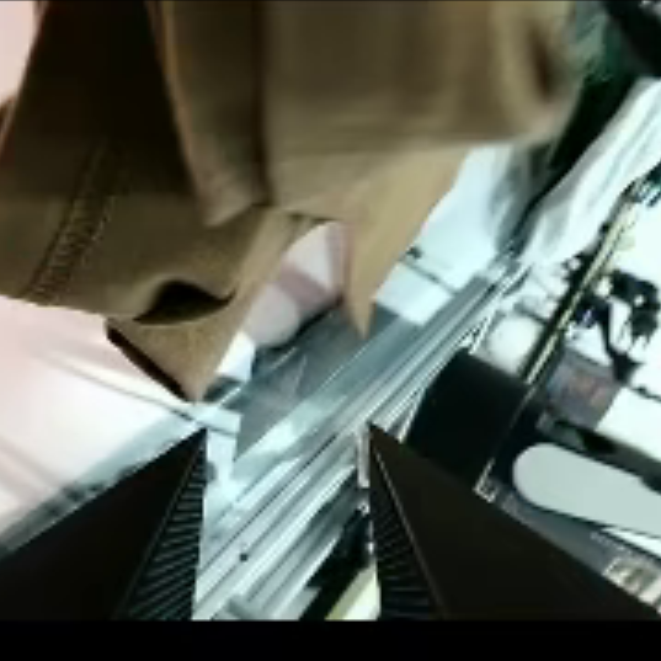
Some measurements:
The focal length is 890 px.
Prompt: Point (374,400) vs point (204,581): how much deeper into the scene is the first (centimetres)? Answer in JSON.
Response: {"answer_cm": 14.0}

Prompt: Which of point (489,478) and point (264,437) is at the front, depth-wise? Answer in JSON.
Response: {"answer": "point (264,437)"}

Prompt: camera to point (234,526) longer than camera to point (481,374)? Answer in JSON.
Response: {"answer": false}

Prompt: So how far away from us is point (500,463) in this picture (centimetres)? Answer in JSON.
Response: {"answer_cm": 72.2}

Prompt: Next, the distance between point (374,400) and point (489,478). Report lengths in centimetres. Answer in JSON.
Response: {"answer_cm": 16.8}

